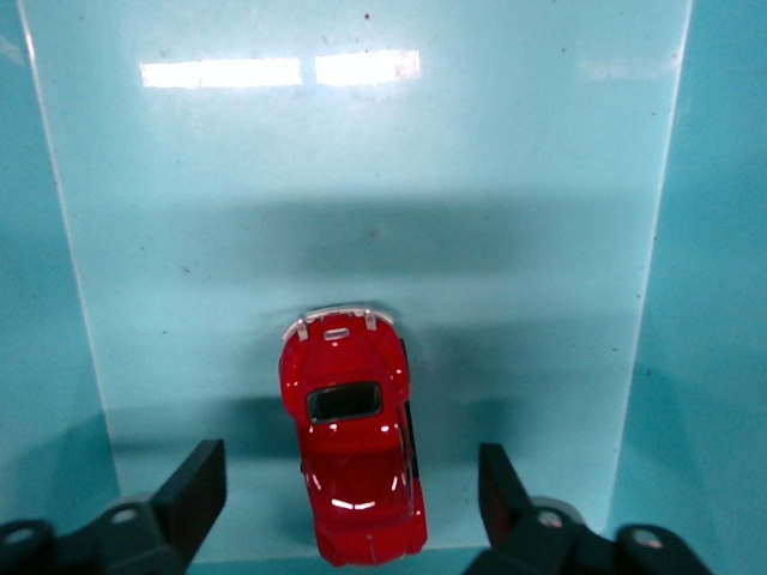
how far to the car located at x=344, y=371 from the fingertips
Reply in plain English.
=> From the end effector fingertips to the car located at x=344, y=371 it is 34 mm.
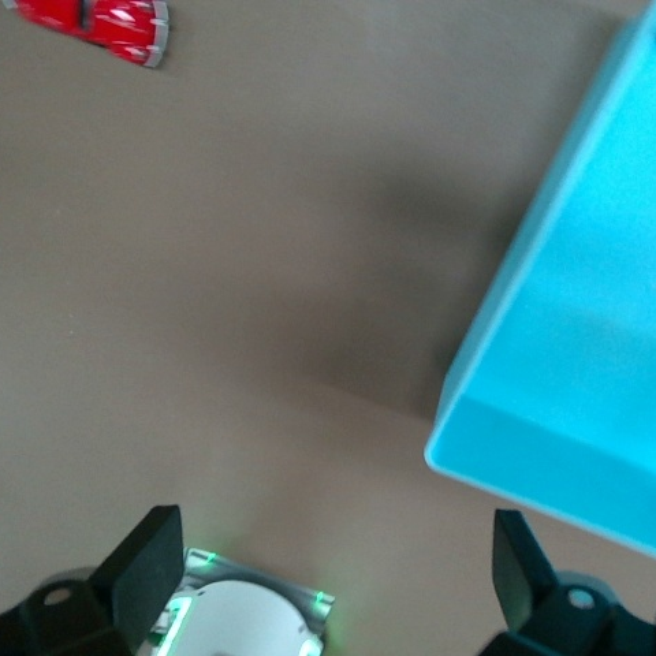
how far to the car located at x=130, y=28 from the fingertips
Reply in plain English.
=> From the end effector fingertips to the car located at x=130, y=28 it is 358 mm.
